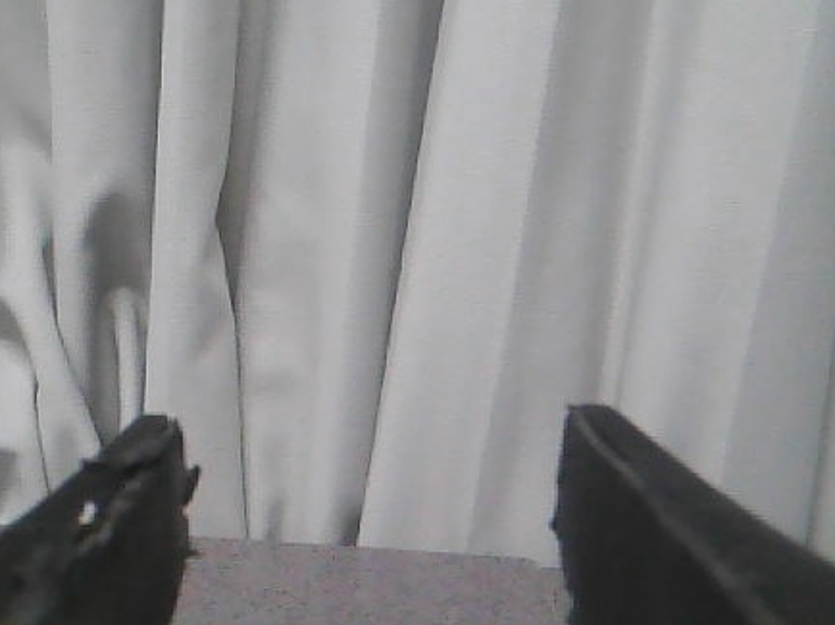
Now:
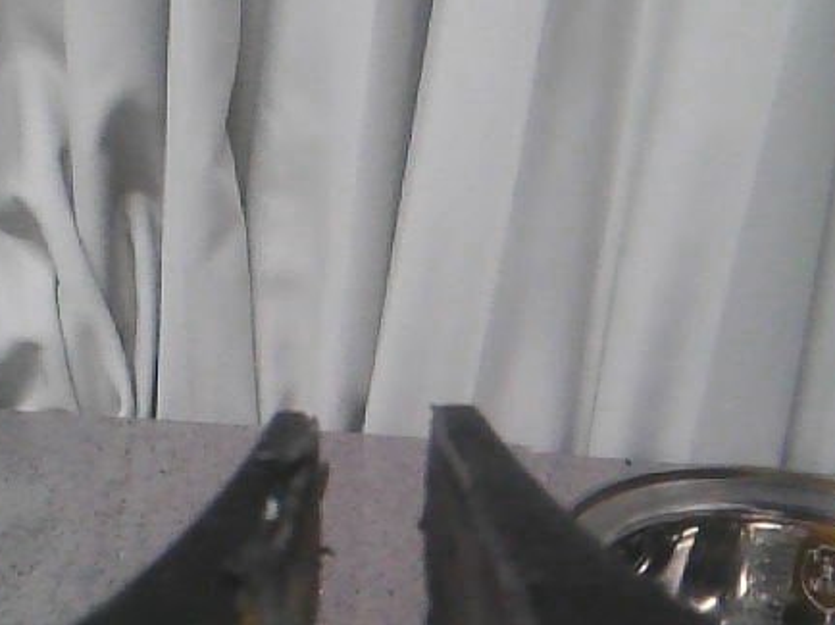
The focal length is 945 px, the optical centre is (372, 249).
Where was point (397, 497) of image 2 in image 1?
[397, 618]
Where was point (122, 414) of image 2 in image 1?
hidden
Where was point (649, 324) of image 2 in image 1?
[660, 425]
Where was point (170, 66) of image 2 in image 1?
[158, 160]
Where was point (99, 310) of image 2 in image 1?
[79, 415]
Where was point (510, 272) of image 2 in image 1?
[514, 370]
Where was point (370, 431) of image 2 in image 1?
[365, 544]
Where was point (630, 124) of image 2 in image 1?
[633, 216]
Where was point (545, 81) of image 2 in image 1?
[546, 173]
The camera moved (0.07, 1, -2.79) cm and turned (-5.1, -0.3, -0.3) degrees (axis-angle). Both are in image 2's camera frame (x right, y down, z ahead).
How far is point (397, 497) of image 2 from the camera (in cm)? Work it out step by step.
In image 1: (397, 618)
Lens distortion: small
With the camera's turn undone = (397, 618) rotated by (5.1, 0.3, 0.3) degrees = (399, 524)
Shift in y = 524 - 497 = 27 px
Pixels from centre = 524 - 249 = 275 px
Depth = (focal length * move down - pixels from centre * move ahead) / shift = (945 * 1 - 275 * (-2.79)) / 27 = (945 - (-767.25)) / 27 = 1712.25 / 27 = 63.4 cm
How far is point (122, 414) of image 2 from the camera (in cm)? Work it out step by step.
In image 1: hidden, so can't triangulate
Estimated depth ≈ 71.5 cm
